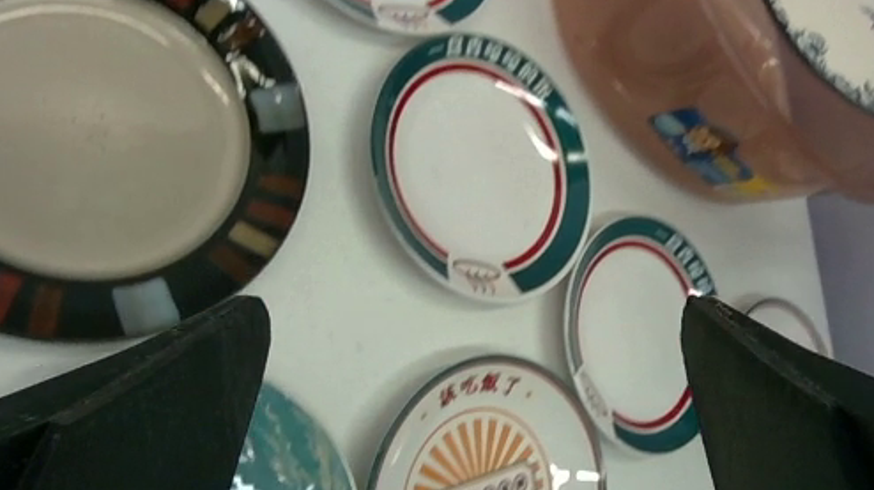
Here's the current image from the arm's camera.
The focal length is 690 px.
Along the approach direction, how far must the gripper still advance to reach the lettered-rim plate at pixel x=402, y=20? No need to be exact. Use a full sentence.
Moving straight along its axis, the tool tip reaches the level of the lettered-rim plate at pixel x=402, y=20 after 34 centimeters.
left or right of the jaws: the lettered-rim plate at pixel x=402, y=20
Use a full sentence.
Measured against the claw, the lettered-rim plate at pixel x=402, y=20 lies left.
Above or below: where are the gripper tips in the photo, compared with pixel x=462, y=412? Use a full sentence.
The gripper tips appear above pixel x=462, y=412 in the photo.
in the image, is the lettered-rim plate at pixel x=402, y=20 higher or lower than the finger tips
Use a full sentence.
The lettered-rim plate at pixel x=402, y=20 is higher in the image.
